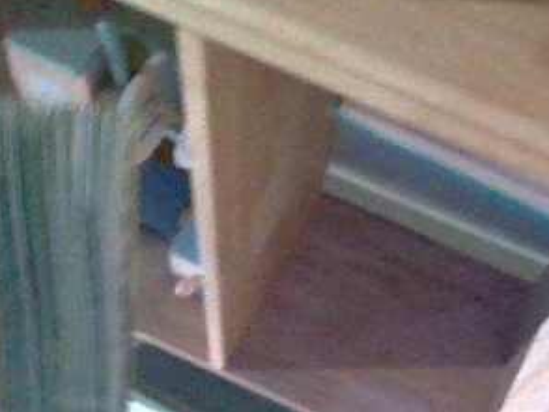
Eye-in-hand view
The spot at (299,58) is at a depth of 388 millimetres.
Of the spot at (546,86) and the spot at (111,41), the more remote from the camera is the spot at (111,41).
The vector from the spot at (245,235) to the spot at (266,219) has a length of 50 millimetres.
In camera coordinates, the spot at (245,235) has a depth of 701 millimetres.
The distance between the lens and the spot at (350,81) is 382 millimetres.
